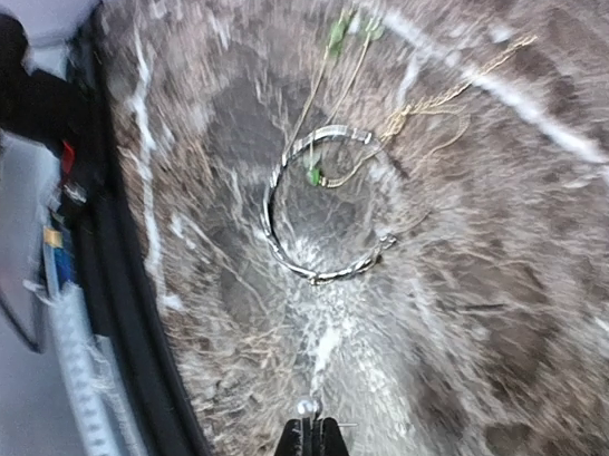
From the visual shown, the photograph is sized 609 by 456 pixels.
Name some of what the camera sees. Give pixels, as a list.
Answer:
- fine gold chain [437,106]
- twisted silver bangle [322,271]
- tiny silver ball stud [308,406]

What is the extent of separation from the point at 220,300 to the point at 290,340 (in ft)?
0.142

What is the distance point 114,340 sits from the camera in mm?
215

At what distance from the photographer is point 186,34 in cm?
24.4

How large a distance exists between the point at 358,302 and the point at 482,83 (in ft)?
0.333

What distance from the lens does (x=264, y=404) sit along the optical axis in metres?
0.156

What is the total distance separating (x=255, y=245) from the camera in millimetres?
174

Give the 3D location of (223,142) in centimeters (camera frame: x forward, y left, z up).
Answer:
(19.8, 4.3, 4.6)

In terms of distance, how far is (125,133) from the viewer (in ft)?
0.835

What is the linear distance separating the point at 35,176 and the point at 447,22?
0.405 metres

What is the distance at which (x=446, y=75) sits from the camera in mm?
144

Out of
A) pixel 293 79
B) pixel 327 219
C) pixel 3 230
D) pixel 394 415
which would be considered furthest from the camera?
pixel 3 230

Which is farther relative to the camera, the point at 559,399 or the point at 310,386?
the point at 310,386

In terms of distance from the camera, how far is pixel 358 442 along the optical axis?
132 mm

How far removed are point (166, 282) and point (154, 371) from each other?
0.169 ft

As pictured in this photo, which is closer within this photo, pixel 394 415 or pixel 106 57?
pixel 394 415

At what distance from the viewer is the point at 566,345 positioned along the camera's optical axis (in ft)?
0.341

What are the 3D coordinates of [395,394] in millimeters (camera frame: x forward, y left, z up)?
(130, -34, -62)
